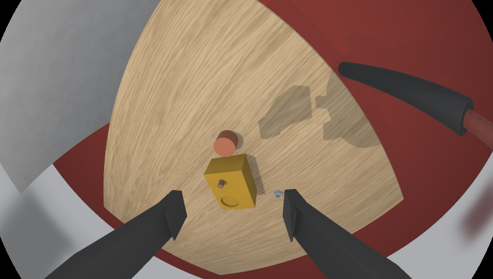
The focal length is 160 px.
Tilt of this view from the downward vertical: 29 deg
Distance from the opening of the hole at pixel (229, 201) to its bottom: 4mm
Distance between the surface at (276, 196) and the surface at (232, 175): 100mm
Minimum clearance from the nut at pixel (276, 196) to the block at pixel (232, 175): 29mm
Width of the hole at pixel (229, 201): 26mm
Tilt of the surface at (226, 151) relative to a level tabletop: 0 deg
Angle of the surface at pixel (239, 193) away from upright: 90 deg
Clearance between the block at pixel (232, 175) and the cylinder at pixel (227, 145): 12mm
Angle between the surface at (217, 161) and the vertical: 0 deg
